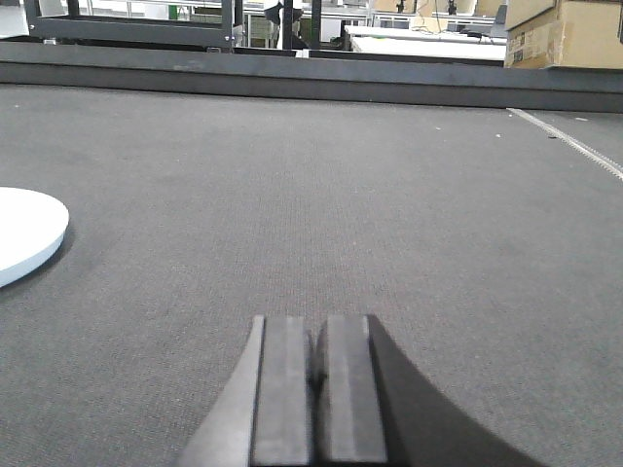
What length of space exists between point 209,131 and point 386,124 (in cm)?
31.3

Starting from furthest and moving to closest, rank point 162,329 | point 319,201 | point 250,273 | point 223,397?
point 319,201, point 250,273, point 162,329, point 223,397

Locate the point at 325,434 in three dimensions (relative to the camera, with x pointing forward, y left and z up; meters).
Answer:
(0.079, -0.002, -0.035)

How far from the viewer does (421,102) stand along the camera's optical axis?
1036mm

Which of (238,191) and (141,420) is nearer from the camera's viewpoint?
(141,420)

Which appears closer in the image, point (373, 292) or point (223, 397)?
point (223, 397)

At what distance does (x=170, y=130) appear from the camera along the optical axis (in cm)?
76.1

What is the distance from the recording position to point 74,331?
31.8 cm

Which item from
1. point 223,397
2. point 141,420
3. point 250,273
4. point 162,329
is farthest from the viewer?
point 250,273

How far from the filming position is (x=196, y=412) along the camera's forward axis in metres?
0.27

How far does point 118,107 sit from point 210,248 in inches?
21.96

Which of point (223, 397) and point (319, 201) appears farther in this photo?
point (319, 201)

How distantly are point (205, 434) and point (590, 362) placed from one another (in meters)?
0.32

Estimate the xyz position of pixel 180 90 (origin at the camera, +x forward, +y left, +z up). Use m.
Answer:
(1.009, 0.272, 0.265)

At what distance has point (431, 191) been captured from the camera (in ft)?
1.92

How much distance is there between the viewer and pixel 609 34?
98.5cm

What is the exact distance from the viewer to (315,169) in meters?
0.63

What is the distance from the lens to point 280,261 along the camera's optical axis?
16.49 inches

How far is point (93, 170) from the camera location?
0.59m

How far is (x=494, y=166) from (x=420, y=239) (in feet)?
0.89

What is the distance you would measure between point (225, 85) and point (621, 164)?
726 mm

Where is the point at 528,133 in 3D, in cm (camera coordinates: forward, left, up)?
(85.4, -38.2, 14.8)

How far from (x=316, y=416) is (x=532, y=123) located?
99.5 centimetres
